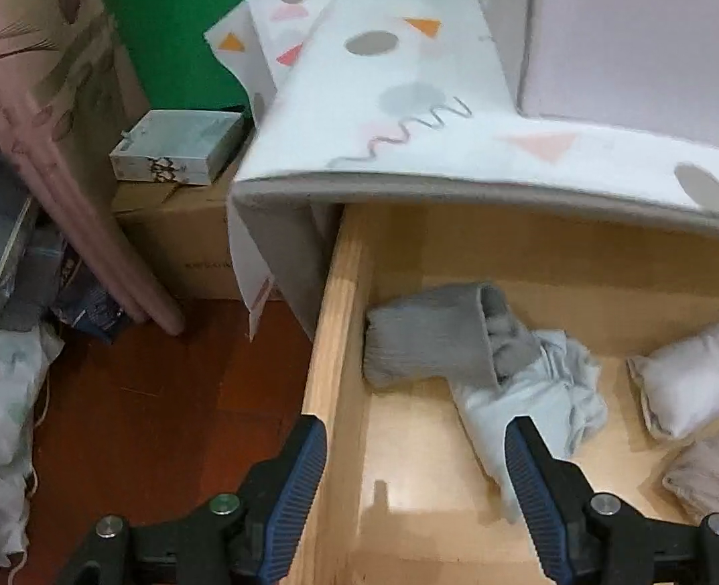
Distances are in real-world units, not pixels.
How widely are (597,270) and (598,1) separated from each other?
0.219 meters

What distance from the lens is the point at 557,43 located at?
133 mm

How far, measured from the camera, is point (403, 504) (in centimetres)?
21.9

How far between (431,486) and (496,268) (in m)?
0.164

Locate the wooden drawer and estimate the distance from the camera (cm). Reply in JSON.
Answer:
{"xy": [348, 333], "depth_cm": 20.6}

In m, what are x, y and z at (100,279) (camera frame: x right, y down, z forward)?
(-0.430, -0.026, 0.583)

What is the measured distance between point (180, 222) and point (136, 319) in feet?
0.904

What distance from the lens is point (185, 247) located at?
0.583 m

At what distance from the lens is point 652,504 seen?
18.7 cm

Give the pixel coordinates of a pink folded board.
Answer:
(19, 50)

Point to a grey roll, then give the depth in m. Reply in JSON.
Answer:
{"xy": [435, 333], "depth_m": 0.210}

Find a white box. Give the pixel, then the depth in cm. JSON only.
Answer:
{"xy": [689, 30], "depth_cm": 10.6}

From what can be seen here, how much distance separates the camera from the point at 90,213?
16.11 inches

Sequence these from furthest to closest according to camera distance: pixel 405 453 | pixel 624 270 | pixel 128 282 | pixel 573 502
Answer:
pixel 128 282, pixel 624 270, pixel 405 453, pixel 573 502

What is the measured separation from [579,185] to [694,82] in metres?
0.089

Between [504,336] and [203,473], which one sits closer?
[504,336]

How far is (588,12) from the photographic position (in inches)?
4.61

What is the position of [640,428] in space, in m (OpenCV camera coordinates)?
(0.183, 0.089, 0.215)

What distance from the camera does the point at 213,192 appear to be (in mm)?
529

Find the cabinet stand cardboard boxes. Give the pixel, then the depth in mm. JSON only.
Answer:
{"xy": [186, 246], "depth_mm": 583}

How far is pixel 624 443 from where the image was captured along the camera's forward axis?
0.213m

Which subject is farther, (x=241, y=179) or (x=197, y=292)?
(x=197, y=292)
